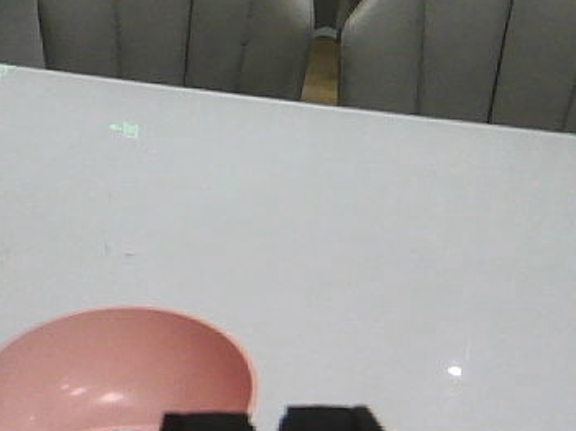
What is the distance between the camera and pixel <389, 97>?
About 128.2 cm
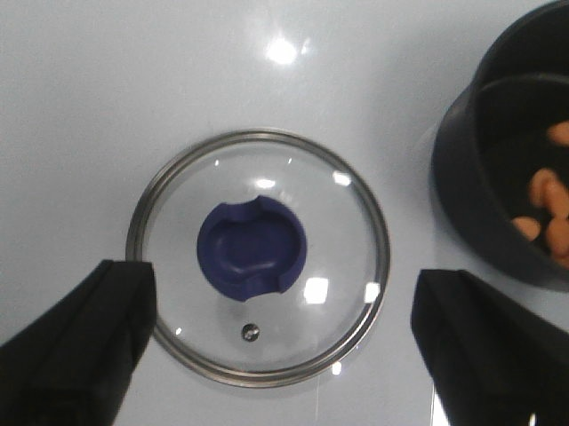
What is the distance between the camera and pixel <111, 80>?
About 32.8 cm
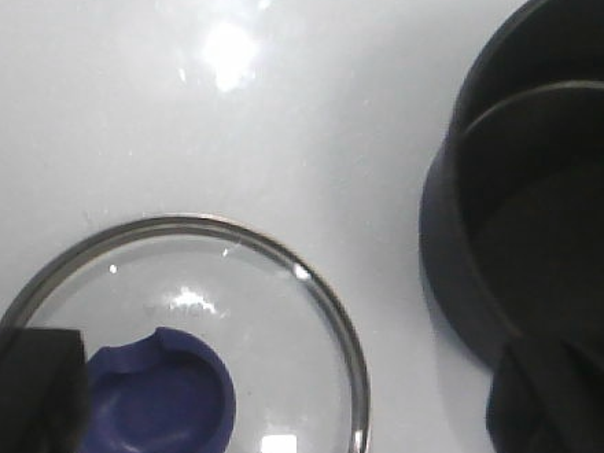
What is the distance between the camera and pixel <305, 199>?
About 32.4 cm
